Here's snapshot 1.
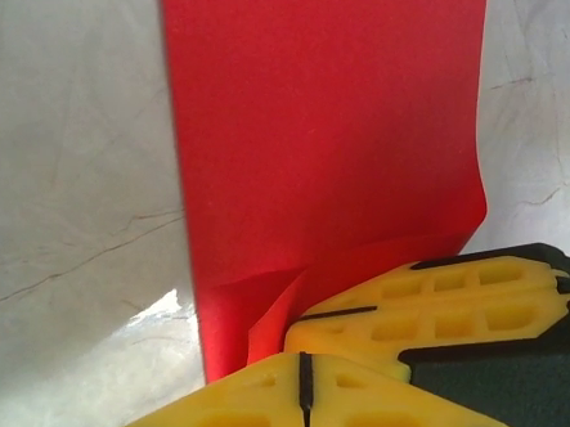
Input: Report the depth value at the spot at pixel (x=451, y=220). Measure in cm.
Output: The spot at pixel (x=451, y=220) sits about 15.5 cm away.
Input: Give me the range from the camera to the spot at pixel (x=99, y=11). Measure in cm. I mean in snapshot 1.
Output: 8.2 cm.
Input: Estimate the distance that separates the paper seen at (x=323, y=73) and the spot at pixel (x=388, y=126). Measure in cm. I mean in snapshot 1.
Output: About 2.7 cm.
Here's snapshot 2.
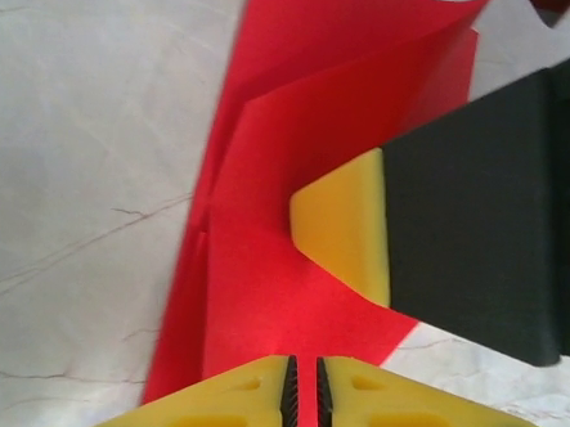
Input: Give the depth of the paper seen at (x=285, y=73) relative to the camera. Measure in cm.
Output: 14.2 cm.
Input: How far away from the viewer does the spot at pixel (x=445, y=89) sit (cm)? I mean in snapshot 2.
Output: Somewhere near 17.7 cm.
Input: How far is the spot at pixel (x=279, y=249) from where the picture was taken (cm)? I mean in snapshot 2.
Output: The depth is 14.4 cm.
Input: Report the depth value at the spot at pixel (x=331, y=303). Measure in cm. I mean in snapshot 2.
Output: Looks like 15.4 cm.
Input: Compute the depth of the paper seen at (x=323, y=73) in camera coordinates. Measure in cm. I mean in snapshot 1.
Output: It's 11.2 cm away.
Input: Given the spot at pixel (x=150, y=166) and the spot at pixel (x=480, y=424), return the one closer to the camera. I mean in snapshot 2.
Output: Should be the spot at pixel (x=480, y=424).
